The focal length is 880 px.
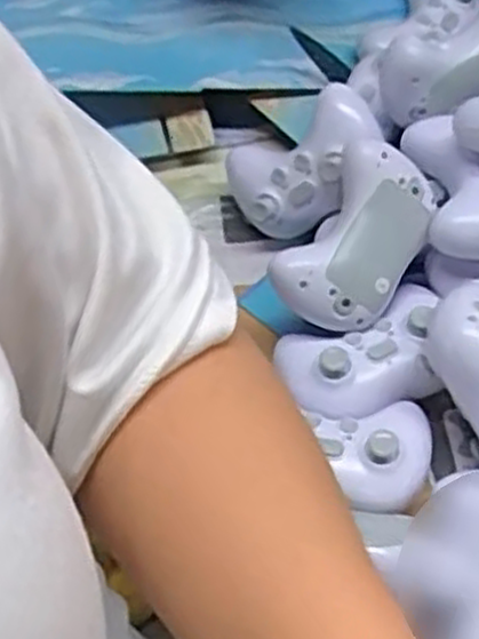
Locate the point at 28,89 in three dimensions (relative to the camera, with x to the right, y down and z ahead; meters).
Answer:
(-0.058, -0.063, 0.252)

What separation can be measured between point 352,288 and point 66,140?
0.905 ft

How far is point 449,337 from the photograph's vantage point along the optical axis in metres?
0.48

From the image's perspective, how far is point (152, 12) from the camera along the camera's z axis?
65.0cm

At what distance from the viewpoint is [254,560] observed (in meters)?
0.23

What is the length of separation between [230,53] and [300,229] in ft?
0.54

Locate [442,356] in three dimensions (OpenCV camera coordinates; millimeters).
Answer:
(114, 21, 486)

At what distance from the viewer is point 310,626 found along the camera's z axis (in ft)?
0.69

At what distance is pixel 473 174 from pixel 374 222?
0.08 meters

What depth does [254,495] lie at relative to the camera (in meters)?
0.24

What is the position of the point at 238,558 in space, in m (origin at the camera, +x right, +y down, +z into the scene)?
(0.000, 0.063, 0.233)

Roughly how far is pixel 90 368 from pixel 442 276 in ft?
1.07

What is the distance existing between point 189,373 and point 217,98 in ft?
1.39

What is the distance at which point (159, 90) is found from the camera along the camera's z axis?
65.3 cm

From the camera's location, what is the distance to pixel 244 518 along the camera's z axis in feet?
0.78

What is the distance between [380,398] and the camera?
20.27 inches

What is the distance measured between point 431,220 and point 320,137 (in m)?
0.09

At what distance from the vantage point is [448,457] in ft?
1.65
